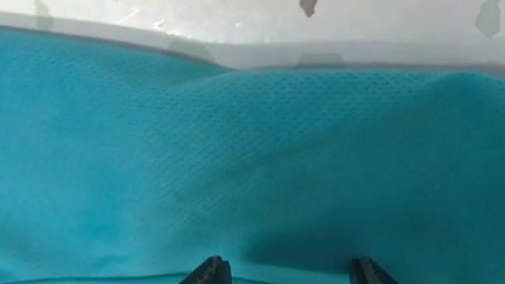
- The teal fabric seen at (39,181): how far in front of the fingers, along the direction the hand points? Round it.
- Close to 3 cm.
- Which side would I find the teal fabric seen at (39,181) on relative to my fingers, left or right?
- Left, judging by the image.
